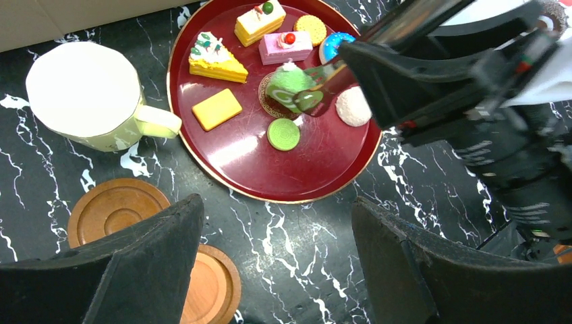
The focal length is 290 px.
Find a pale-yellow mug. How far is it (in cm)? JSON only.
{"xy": [86, 97], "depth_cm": 23.9}
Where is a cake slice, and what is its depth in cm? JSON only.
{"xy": [213, 63], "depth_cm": 35.2}
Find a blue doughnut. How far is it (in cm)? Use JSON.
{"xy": [330, 40], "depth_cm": 41.3}
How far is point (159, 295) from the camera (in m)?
0.095
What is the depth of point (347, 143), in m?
0.427
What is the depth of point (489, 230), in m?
0.487
